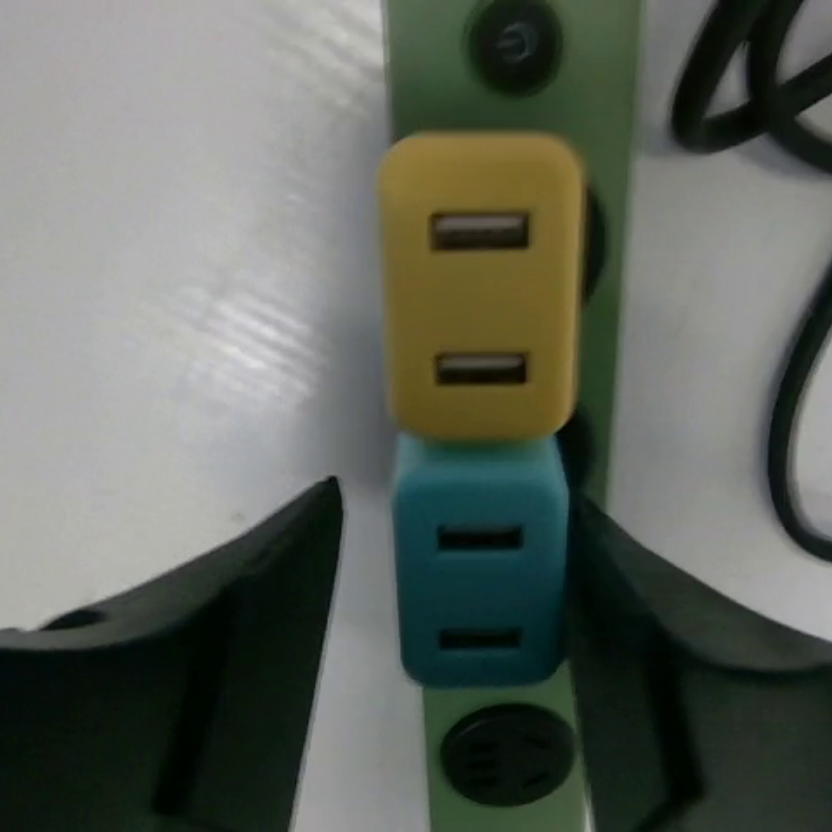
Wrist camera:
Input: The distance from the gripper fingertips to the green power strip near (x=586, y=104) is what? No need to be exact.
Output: 8cm
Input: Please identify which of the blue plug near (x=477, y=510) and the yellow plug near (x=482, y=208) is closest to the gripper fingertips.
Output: The blue plug
